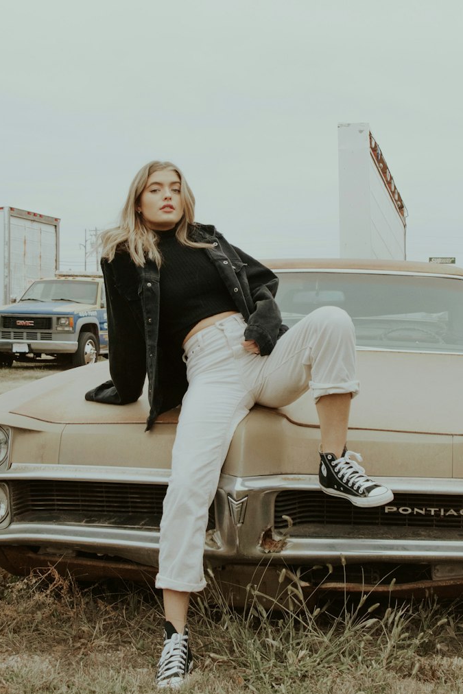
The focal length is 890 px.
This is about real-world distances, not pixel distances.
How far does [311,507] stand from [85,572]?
84 centimetres

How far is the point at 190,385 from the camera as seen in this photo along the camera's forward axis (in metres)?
3.14

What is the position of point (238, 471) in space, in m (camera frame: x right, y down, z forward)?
(0.02, 0.40, 2.86)

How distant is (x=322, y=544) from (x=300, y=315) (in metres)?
1.69

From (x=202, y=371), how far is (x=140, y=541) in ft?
2.01

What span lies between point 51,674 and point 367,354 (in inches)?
75.2

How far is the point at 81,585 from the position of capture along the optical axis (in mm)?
3468

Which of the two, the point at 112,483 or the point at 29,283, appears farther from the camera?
the point at 29,283

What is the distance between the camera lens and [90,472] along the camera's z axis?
3.02m

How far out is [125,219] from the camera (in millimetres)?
3310

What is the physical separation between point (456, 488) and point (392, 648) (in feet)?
1.78

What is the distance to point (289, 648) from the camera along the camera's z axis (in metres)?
2.77

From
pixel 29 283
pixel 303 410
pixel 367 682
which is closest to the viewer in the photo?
pixel 367 682

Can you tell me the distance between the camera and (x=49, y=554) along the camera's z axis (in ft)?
10.5

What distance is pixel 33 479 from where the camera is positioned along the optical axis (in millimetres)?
3058

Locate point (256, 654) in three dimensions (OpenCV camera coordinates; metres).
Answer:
(0.08, 0.93, 2.74)

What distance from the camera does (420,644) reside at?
2.96 metres

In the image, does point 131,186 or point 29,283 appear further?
point 29,283

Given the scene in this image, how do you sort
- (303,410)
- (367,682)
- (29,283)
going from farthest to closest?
1. (29,283)
2. (303,410)
3. (367,682)

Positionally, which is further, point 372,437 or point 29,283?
point 29,283

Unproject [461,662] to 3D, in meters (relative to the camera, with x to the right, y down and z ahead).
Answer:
(0.71, 0.98, 2.78)

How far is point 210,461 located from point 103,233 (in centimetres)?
100

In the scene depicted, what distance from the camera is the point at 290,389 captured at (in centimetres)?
306
